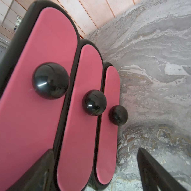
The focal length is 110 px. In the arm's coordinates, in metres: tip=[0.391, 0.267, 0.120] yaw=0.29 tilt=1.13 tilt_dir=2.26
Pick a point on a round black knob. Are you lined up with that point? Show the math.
Round black knob: at (50, 80)
Where the gripper would land if lowered vertically: (140, 157)
Gap right in the image ≈ -0.004 m
Gap up in the image ≈ 0.047 m
Image right, in the arm's axes = (cos(yaw), sin(yaw)) = (cos(0.29), sin(0.29)) = (0.958, 0.286)
Image up, in the arm's axes = (-sin(yaw), cos(yaw)) = (-0.286, 0.958)
Move = gap right × image right + gap up × image up = -0.004 × (0.958, 0.286) + 0.047 × (-0.286, 0.958) = (-0.017, 0.044) m
Target = tip + move = (0.391, 0.267) + (-0.017, 0.044) = (0.374, 0.311) m
Length of the move = √((-0.017)² + 0.044²) = 0.047 m
Lined up (within 0.02 m)? 0.047 ≥ 0.02, so no
